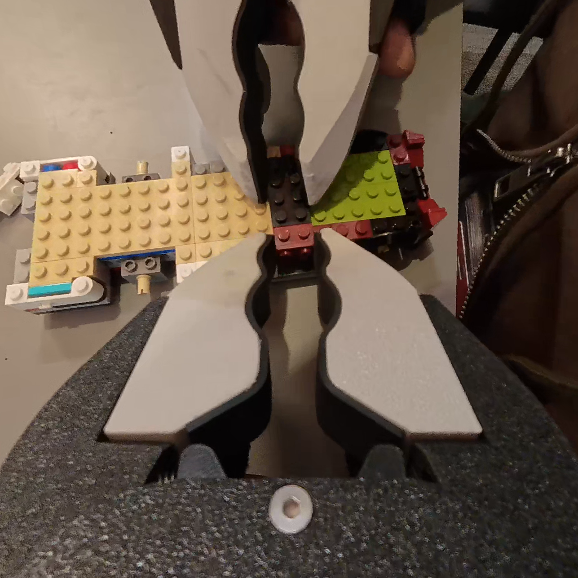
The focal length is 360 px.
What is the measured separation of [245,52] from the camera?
0.123m

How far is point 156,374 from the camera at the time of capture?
0.247 ft

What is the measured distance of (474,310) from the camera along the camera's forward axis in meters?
0.174

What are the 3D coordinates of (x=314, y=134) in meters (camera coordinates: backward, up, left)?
(-0.122, 0.055, -0.009)

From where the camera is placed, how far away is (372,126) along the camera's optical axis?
7.36 inches

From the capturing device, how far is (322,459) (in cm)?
14.9

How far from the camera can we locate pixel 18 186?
0.563ft

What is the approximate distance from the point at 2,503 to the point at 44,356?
0.120 metres

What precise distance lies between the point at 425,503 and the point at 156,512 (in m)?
0.037

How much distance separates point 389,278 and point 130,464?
73 mm

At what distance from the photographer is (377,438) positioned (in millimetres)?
68

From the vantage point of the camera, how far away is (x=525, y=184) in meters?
0.136

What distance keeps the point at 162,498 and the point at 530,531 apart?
5.2 cm

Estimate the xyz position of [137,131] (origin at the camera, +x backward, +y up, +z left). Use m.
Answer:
(-0.187, 0.085, 0.080)

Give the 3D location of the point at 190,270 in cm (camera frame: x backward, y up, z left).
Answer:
(-14.3, 0.8, 3.9)

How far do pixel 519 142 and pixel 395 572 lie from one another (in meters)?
0.178

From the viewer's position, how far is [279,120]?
0.188m
